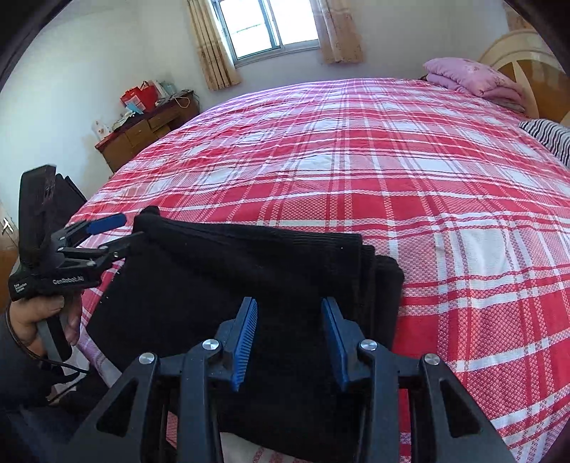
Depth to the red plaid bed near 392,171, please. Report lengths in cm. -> 23.7cm.
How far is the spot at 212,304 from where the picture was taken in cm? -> 13.8cm.
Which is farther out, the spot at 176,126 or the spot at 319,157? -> The spot at 176,126.
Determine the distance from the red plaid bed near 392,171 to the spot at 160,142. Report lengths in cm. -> 83.0cm.
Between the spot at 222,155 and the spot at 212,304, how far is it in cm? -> 36.4cm.
